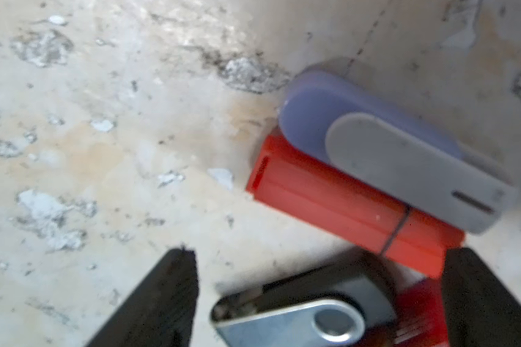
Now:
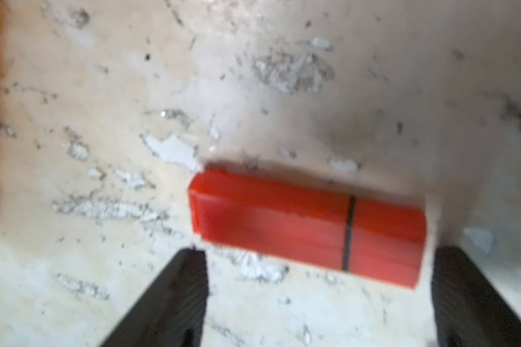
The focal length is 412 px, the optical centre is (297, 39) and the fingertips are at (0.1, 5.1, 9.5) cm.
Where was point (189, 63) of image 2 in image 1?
out of view
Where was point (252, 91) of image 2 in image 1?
[15, 68]
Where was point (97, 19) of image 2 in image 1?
out of view
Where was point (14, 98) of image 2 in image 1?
out of view
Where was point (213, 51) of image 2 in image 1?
out of view
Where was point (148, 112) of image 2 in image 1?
out of view
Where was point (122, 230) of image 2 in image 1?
out of view
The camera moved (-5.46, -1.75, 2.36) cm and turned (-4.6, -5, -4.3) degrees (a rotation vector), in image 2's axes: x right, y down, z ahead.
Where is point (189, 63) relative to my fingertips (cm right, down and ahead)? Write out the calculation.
Match in image 1: out of view, so can't triangulate
Depth by eye: about 9.1 cm
Right of the camera = (x - centre x) * depth / focal length = (189 - 297) * 9.1 / 412 = -2.4 cm
Down from the camera = (y - centre y) * depth / focal length = (63 - 39) * 9.1 / 412 = 0.5 cm
From the fingertips = (right, down, depth) - fingertips = (-2.4, 0.5, 9.1) - (0.1, 5.1, 9.5) = (-2.5, -4.6, -0.4) cm
If I closed now, would that point be between the fingertips? no
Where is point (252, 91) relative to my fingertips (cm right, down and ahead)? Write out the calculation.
Match in image 1: (15, 68)
Lens distortion: small
With the camera's turn undone = (15, 68) rotated by (4.6, 5, 4.3) degrees = (65, 15)
Disparity in x = 65 - 252 = -187 px
Pixels from centre = 65 - 297 = -232 px
Depth = (focal length * move right - pixels from centre * move ahead) / disparity = (412 * (-5.46) - (-232) * 2.36) / (-187) = (-2249.52 - (-547.52)) / (-187) = -1702 / (-187) = 9.1 cm
Right of the camera = (x - centre x) * depth / focal length = (252 - 297) * 9.1 / 412 = -1.0 cm
Down from the camera = (y - centre y) * depth / focal length = (91 - 39) * 9.1 / 412 = 1.1 cm
From the fingertips = (right, down, depth) - fingertips = (-1.0, 1.1, 9.1) - (0.1, 5.1, 9.5) = (-1.1, -4.0, -0.4) cm
If I closed now, would that point be between the fingertips? no
